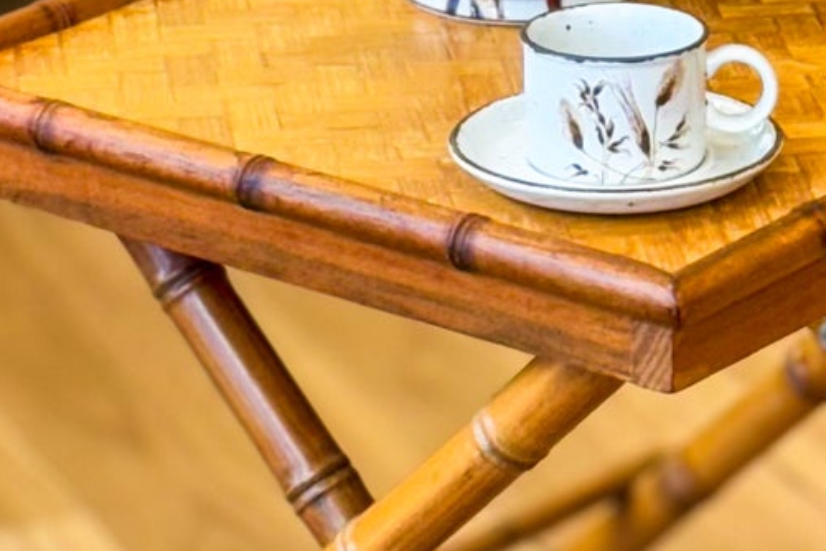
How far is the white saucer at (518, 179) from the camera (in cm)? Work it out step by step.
Edges: (449, 140), (763, 171)
Physical size ≈ 14.5 cm
Size in pixels = sqrt((763 - 449)^2 + (171 - 140)^2) = 316 px
Focal length ≈ 3200 px
Distance from the camera = focal length * physical size / size in pixels = 3200 * 14.5 / 316 = 146.8 cm
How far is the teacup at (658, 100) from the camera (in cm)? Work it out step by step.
Edges: (522, 95), (777, 95)
Physical size ≈ 11.6 cm
Size in pixels = 777 - 522 = 255 px
Distance from the camera = focal length * physical size / size in pixels = 3200 * 11.6 / 255 = 145.6 cm
